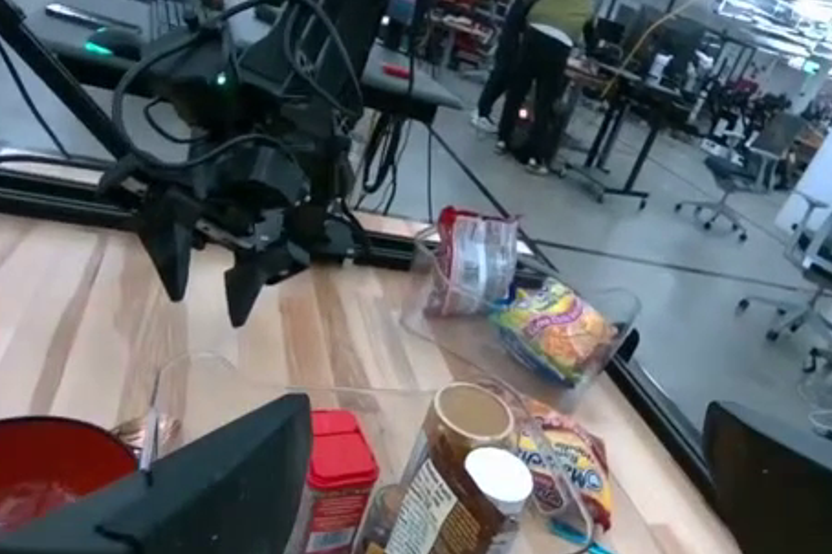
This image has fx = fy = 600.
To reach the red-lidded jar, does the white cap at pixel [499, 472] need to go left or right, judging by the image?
Left
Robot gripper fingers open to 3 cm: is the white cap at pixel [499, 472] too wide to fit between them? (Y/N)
Y
